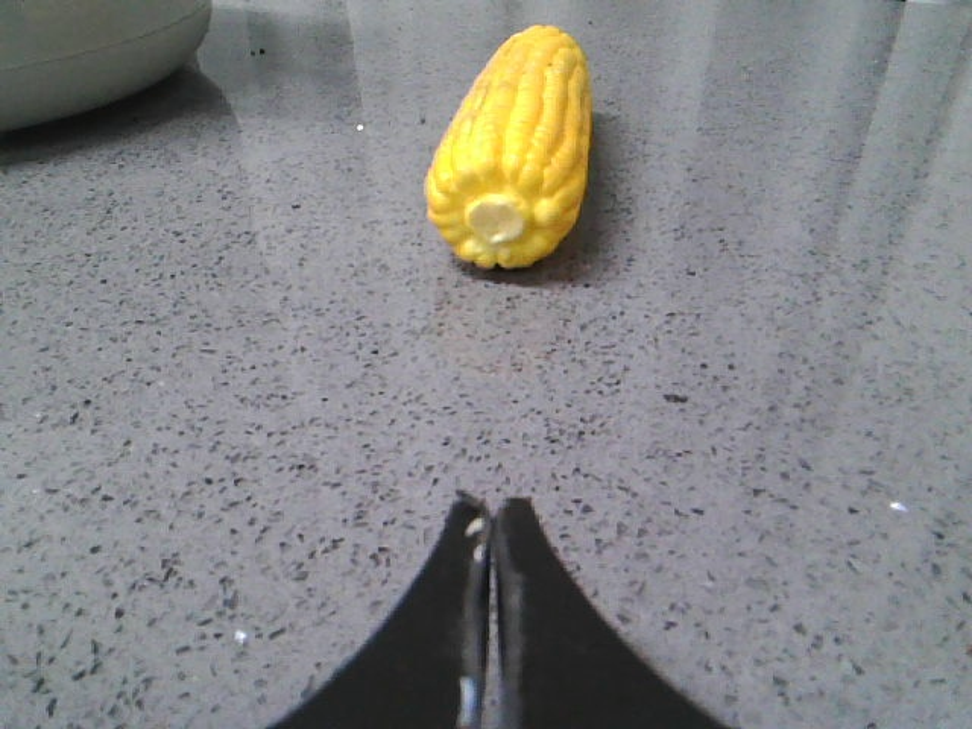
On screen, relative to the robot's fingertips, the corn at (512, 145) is higher.
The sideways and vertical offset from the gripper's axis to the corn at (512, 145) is 0.3 inches to the right and 1.9 inches up.
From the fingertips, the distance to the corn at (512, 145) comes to 5.7 inches.
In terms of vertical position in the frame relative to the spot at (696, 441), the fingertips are further down.
